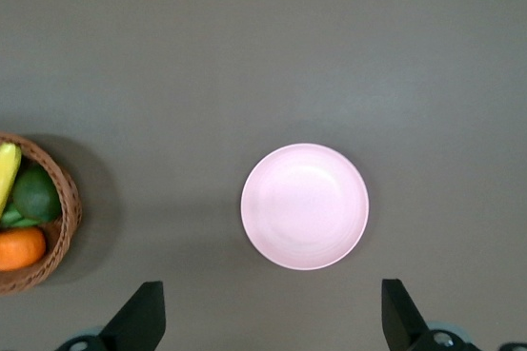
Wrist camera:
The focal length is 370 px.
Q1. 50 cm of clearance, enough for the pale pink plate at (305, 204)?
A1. yes

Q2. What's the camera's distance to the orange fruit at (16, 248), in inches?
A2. 20.9

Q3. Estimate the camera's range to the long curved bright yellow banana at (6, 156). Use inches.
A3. 20.1

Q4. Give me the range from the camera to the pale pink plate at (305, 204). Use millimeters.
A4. 586

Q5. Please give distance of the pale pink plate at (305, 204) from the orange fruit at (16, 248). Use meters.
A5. 0.429

